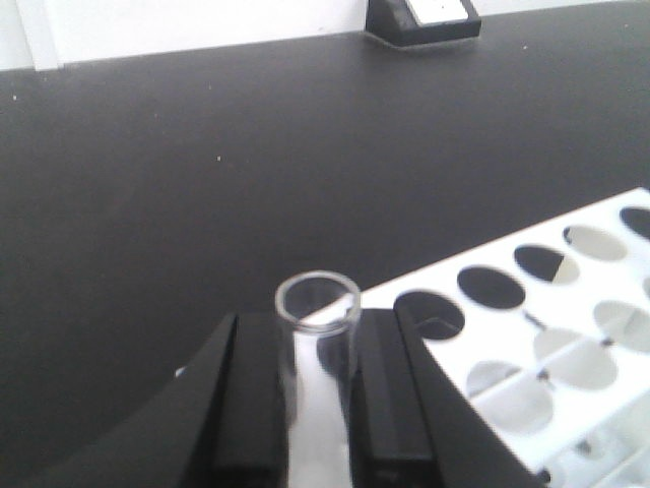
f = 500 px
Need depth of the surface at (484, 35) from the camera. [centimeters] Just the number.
75.5
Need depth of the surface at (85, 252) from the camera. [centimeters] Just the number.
32.1
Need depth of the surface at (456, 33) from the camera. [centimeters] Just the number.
72.0
